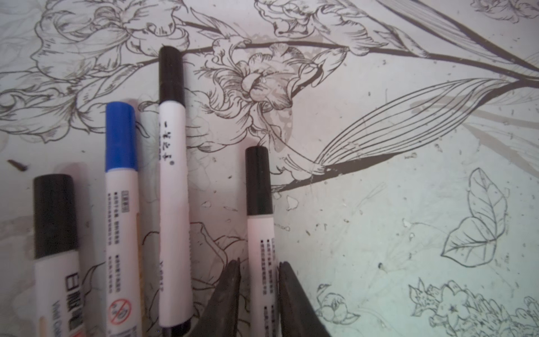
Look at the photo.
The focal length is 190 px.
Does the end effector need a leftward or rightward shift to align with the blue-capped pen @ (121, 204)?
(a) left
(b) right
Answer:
(a) left
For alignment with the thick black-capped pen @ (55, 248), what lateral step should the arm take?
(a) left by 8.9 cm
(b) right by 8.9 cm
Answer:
(a) left by 8.9 cm
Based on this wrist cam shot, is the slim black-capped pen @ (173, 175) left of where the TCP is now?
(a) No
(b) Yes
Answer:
(b) Yes
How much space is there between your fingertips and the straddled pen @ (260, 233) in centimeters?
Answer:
1.9 cm
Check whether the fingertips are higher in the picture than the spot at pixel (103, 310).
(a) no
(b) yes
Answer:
(b) yes
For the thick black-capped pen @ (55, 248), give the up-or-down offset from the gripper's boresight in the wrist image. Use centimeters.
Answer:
up by 1.9 cm
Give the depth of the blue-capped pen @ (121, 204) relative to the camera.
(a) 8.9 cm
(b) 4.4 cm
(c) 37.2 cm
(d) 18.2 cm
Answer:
(a) 8.9 cm
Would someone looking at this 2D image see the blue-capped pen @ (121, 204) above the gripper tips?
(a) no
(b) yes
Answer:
(b) yes
